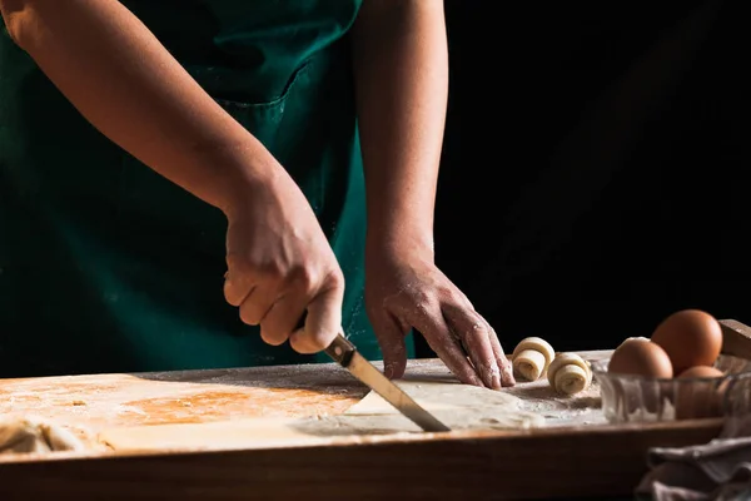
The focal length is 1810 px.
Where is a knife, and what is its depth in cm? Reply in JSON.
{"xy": [381, 383], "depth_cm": 144.0}
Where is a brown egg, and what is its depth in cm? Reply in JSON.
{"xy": [690, 338], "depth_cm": 143.1}
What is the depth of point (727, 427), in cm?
133.4
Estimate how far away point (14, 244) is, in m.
1.791
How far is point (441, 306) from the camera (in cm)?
166.5
